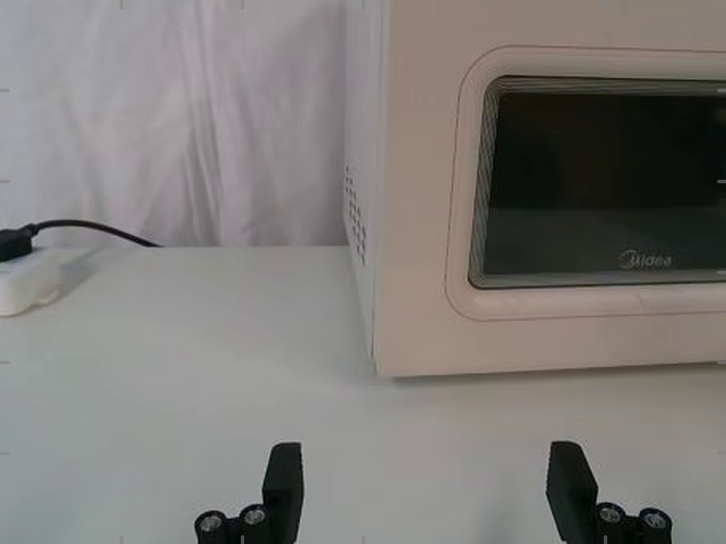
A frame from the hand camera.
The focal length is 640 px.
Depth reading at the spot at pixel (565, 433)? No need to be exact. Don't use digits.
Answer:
Thirty-six centimetres.
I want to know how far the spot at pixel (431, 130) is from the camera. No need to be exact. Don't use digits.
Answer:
Thirty-three centimetres.
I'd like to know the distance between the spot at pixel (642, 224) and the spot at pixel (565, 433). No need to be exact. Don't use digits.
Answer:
Thirteen centimetres.
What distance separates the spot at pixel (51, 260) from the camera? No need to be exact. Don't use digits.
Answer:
Fifty-three centimetres.
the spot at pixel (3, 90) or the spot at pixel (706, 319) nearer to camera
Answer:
The spot at pixel (706, 319).
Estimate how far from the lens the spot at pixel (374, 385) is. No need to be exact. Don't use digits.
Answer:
Forty-one centimetres.
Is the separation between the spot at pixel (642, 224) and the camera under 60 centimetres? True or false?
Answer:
True.
